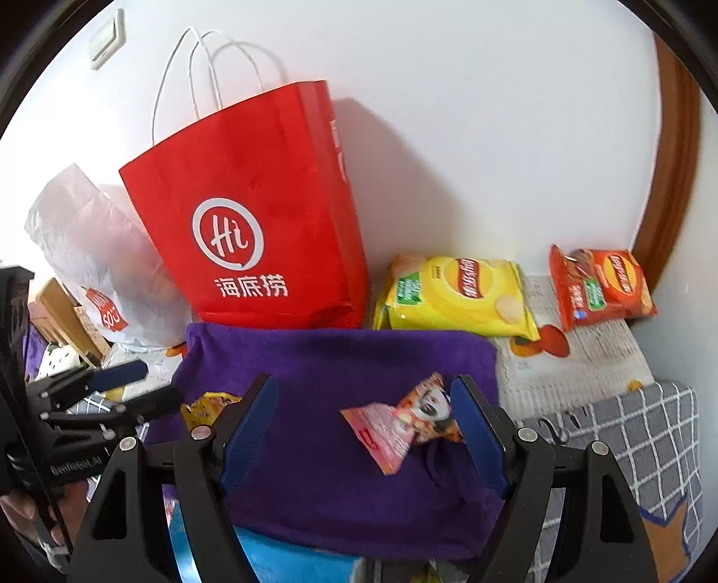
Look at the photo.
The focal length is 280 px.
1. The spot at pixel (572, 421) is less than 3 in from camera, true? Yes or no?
No.
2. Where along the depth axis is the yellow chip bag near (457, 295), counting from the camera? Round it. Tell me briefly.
Around 12 in.
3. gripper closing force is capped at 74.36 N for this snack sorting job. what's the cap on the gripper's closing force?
the closing force is capped at 74.36 N.
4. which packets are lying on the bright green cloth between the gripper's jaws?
the cloth is purple, not green
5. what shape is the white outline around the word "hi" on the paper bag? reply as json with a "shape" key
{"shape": "circle"}
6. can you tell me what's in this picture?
a gripper is over a purple cloth with snack packets on it, with a red paper bag, a white plastic bag and two lay's chip bags behind it.
